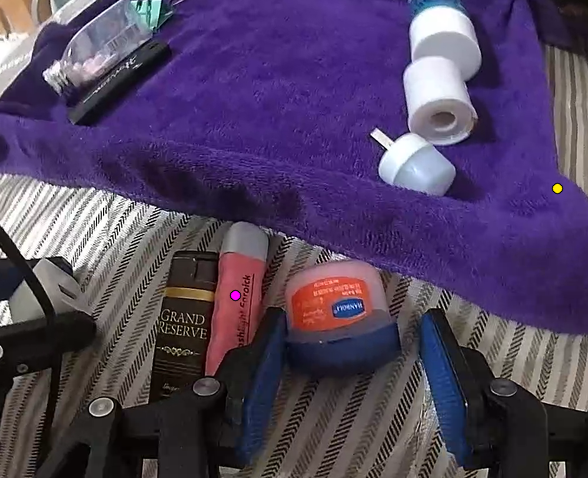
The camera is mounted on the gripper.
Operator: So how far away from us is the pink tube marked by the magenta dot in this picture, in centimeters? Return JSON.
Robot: {"result_cm": 12.2}
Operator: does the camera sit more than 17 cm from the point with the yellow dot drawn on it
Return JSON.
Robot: {"result": false}
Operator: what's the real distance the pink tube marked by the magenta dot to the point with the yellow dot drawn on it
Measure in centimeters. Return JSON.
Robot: {"result_cm": 11.3}
